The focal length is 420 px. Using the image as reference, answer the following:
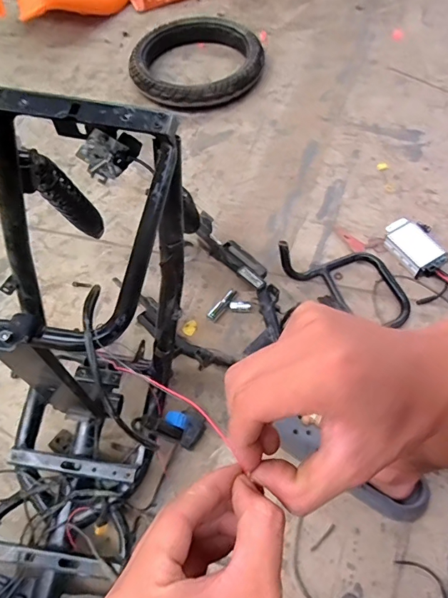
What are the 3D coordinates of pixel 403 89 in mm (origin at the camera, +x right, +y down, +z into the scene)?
(473, -552, 1116)

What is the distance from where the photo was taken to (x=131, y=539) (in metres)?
0.614

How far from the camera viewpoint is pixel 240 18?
52.26 inches

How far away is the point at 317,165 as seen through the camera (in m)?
0.998

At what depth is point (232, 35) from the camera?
3.886 ft

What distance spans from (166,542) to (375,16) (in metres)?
1.538

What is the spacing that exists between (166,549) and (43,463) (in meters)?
0.520

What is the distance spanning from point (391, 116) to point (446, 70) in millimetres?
250

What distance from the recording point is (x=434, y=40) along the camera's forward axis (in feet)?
3.953

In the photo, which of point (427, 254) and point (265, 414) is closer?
point (265, 414)

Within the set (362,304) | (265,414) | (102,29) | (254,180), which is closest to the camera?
(265,414)

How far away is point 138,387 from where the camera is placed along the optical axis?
0.763 m

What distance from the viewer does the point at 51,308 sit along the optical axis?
0.865 meters

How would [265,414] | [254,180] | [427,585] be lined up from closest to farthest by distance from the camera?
[265,414]
[427,585]
[254,180]

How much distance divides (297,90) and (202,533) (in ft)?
3.801

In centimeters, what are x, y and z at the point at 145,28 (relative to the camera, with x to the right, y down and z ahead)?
(-24.4, -83.6, 130.9)

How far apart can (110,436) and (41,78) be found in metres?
1.071

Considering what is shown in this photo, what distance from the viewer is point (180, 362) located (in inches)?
31.23

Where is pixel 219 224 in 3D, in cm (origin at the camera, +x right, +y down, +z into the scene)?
(-1.0, -16.6, 94.2)

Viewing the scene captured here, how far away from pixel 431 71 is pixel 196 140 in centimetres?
66.9

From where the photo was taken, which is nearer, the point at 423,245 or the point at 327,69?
the point at 423,245

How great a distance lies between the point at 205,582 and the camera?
0.571 feet

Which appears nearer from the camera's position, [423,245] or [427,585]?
[427,585]
